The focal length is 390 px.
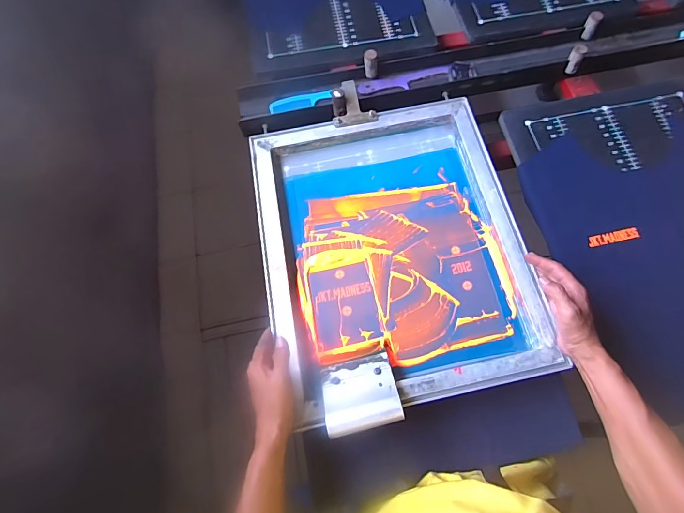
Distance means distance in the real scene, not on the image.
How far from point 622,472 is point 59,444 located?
1343mm

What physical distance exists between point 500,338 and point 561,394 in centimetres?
12.4

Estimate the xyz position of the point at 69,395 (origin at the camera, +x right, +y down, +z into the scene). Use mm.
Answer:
(-781, 403, 1196)

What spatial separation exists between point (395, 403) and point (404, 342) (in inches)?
4.16

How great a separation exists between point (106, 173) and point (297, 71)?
941 millimetres

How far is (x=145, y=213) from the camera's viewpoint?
1558 millimetres

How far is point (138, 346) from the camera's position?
1.425 meters

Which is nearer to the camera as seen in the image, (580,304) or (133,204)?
(580,304)

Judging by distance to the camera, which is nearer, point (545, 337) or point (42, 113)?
point (545, 337)

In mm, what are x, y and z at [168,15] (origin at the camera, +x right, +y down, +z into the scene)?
(-761, -1069, 1791)

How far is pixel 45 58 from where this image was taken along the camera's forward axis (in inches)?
47.68

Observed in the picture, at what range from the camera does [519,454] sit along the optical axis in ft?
1.974

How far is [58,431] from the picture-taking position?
3.765 ft

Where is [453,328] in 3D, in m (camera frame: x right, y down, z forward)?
(0.174, 0.111, 0.585)

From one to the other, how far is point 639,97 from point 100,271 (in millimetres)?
1570

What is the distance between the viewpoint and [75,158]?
131.4 cm

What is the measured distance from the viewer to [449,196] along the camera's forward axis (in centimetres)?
67.1

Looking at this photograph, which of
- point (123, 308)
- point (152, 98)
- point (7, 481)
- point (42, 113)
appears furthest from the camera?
point (152, 98)

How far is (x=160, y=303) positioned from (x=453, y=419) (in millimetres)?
1237

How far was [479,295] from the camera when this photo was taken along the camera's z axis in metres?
0.602

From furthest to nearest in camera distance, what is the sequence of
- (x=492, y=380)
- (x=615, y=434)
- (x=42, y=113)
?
(x=42, y=113) > (x=492, y=380) > (x=615, y=434)

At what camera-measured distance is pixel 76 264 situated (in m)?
1.278

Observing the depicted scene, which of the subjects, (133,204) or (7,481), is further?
(133,204)
